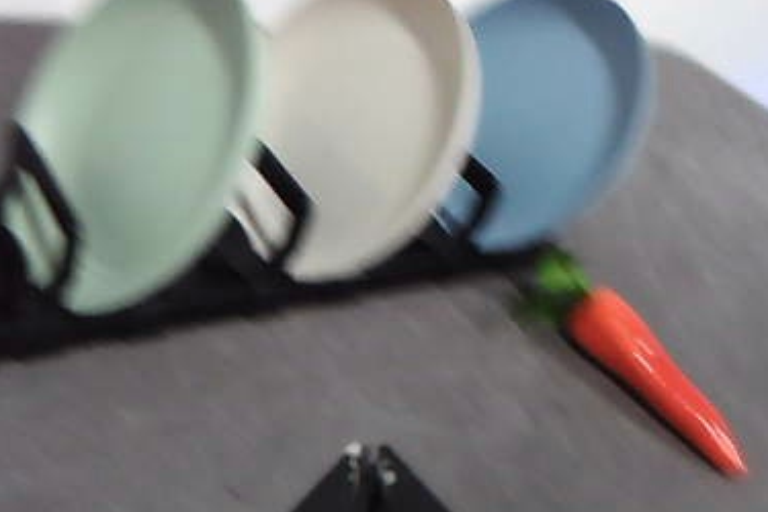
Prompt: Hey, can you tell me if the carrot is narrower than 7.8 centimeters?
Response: Yes.

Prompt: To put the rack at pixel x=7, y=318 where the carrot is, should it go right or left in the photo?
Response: Right.

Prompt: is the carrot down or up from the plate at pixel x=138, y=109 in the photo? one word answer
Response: Down.

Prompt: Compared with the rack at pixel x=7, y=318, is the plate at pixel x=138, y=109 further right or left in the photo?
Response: Right.

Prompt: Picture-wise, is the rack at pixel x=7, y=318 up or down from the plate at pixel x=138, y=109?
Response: Down.

